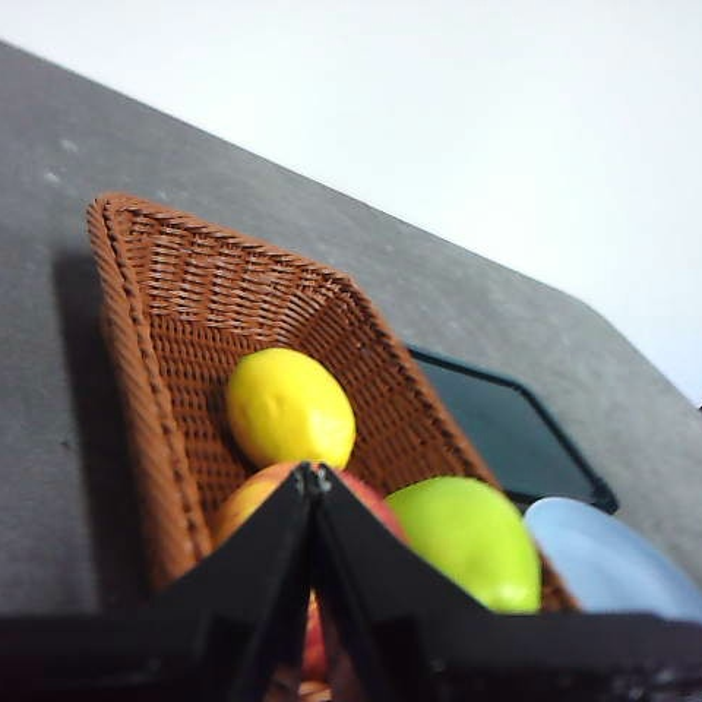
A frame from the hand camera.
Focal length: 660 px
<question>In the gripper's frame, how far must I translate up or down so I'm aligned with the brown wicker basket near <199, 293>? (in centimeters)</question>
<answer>For the arm to point straight at the brown wicker basket near <199, 293>, its up/down shift in the gripper's own frame is 3.8 cm down.</answer>
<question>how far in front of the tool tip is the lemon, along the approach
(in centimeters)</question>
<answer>Roughly 15.8 cm ahead of the tips.</answer>
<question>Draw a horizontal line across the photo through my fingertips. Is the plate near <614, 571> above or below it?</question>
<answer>In the photo, the plate near <614, 571> is below the fingertips.</answer>
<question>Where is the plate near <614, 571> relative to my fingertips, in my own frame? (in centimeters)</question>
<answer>About 21.5 cm right, 24.0 cm down and 27.5 cm forward.</answer>
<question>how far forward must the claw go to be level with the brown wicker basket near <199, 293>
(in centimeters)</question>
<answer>Close to 28.4 cm.</answer>
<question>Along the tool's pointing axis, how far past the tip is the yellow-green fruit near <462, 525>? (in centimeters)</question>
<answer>Roughly 10.9 cm.</answer>
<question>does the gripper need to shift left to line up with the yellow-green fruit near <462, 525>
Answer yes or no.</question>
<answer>no</answer>
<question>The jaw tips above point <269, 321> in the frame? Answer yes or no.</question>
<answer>No.</answer>
